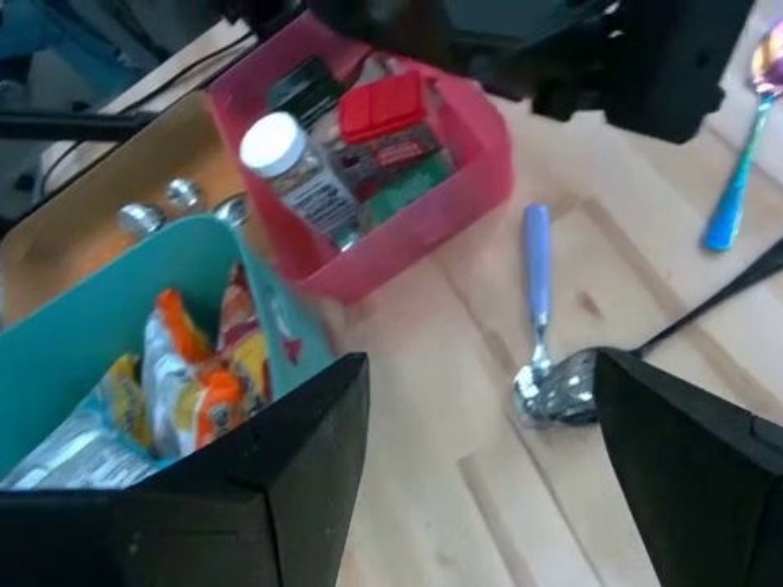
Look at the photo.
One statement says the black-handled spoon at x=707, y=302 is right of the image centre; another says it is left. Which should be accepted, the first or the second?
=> the first
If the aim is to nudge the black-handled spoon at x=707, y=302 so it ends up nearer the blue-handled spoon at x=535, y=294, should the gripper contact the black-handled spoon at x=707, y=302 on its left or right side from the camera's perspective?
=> right
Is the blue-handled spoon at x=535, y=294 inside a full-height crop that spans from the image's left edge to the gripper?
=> no
